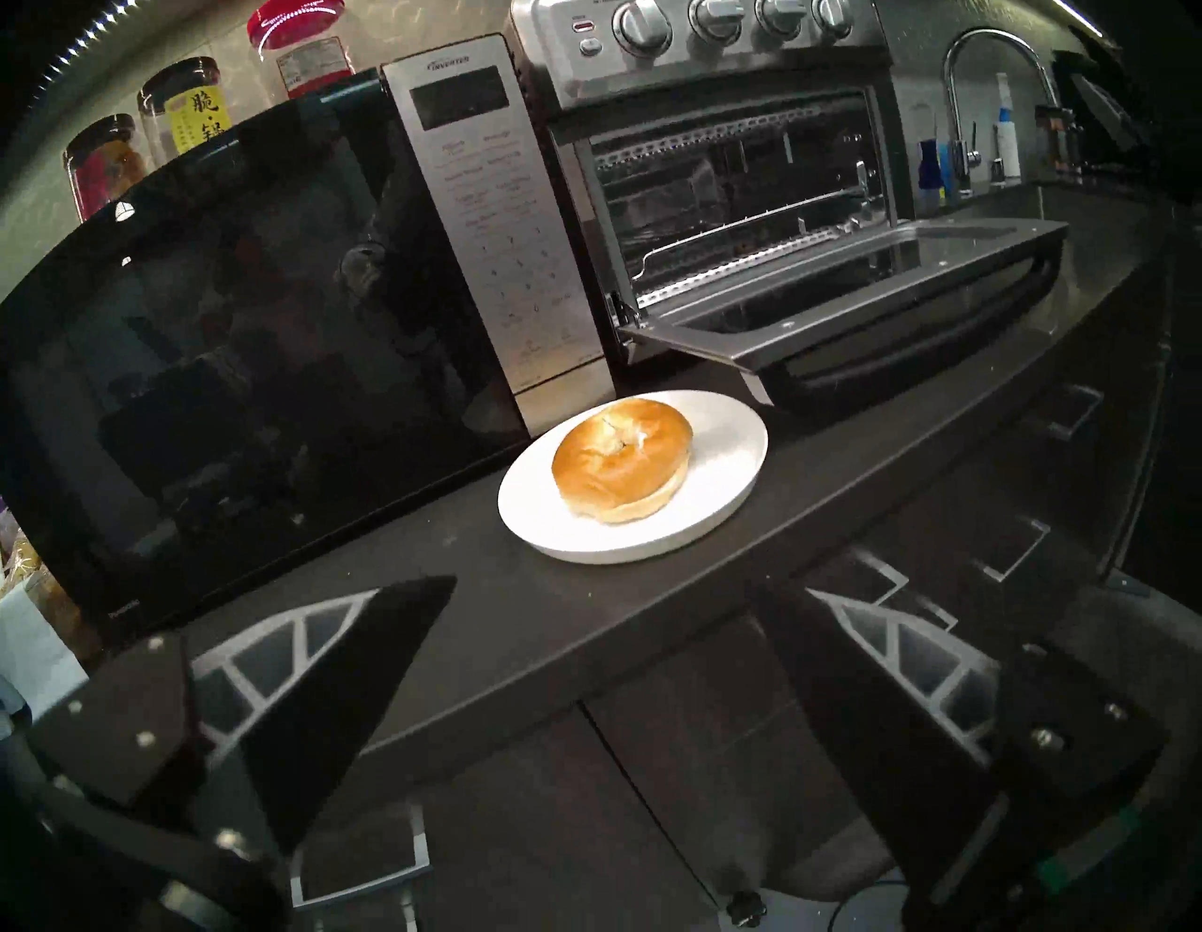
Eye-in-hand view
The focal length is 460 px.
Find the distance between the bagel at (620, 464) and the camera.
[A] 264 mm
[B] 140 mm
A
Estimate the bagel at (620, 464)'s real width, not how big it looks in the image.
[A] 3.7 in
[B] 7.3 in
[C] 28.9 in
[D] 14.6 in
A
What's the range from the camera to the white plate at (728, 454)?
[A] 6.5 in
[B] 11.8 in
B
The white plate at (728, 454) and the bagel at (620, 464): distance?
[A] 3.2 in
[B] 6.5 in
A
